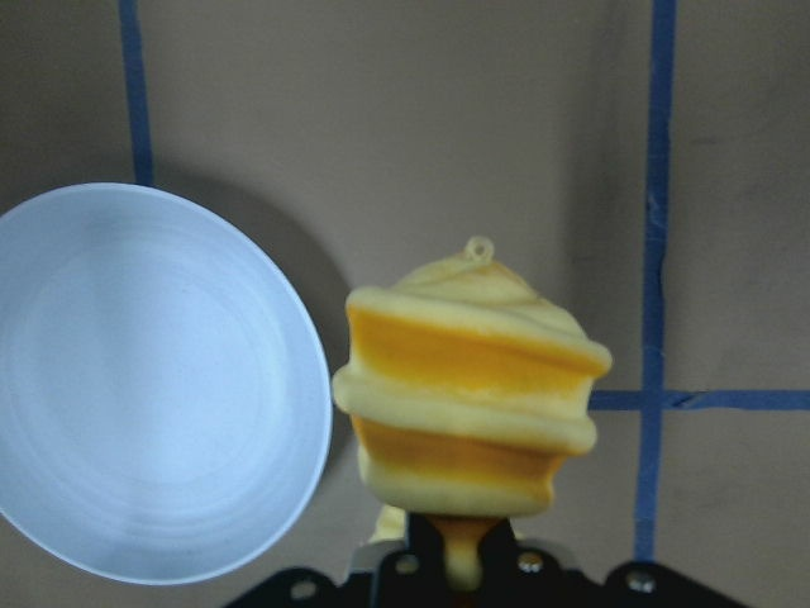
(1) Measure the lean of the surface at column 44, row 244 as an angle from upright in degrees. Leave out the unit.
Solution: 42
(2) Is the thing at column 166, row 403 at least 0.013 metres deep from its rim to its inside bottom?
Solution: yes
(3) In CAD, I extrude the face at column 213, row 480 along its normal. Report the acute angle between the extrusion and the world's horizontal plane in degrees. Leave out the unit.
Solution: 89
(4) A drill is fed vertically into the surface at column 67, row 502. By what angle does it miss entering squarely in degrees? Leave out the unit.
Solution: 42
